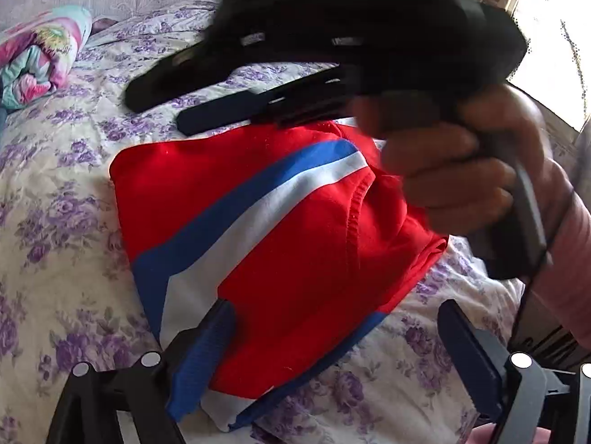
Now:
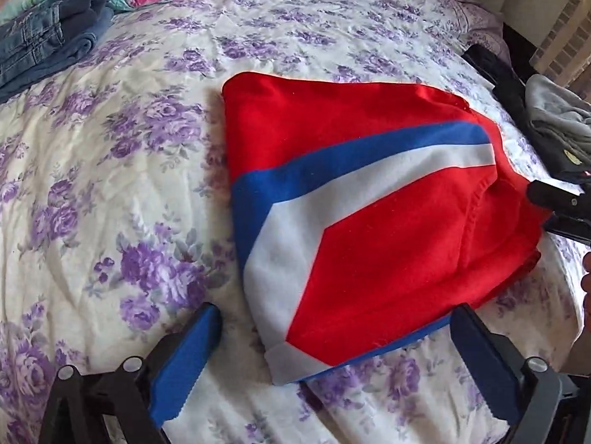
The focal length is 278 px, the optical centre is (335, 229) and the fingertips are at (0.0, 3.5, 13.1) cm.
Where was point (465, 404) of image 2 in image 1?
[422, 393]
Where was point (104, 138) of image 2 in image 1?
[20, 247]
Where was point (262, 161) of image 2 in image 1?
[155, 235]
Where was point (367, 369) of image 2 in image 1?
[307, 394]
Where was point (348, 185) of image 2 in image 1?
[225, 238]
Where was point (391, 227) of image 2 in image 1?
[278, 262]
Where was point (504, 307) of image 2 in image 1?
[426, 294]
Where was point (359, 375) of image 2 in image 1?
[302, 401]
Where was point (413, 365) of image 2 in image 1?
[351, 377]
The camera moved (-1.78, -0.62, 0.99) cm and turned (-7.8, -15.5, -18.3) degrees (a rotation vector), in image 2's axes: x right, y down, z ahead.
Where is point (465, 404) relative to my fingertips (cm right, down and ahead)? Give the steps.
In image 1: (422, 393)
Lens distortion: too large to triangulate
Depth ≈ 12.4 cm
Right of the camera ≈ 7.5 cm
Down from the camera ≈ 10.0 cm
Offset = (right, down, depth) - fingertips = (7.5, 10.0, 12.4) - (0.0, 3.5, 13.1) = (7.5, 6.5, -0.7) cm
Is that point where the fingertips would close? no
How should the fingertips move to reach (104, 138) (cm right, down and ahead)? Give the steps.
In image 1: (20, 247)
Lens distortion: too large to triangulate
Depth ≈ 11.7 cm
Right of the camera ≈ -13.9 cm
Down from the camera ≈ -5.5 cm
Offset = (right, down, depth) - fingertips = (-13.9, -5.5, 11.7) - (0.0, 3.5, 13.1) = (-13.9, -9.0, -1.4) cm
Is that point where the fingertips would close? no
